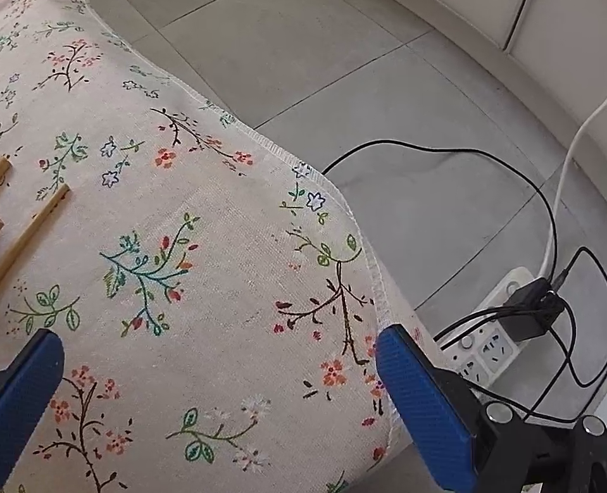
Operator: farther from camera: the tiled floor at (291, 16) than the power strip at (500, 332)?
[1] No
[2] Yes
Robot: [2]
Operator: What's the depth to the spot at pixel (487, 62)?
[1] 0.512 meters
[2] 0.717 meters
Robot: [1]
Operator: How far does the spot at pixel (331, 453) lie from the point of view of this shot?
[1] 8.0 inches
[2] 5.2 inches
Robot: [2]
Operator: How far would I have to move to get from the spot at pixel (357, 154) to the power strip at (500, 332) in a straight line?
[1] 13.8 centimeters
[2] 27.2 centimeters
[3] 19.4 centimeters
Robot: [2]
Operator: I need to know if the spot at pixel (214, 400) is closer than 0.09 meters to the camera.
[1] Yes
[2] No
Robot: [2]
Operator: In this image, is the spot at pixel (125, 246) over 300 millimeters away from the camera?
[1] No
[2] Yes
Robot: [1]
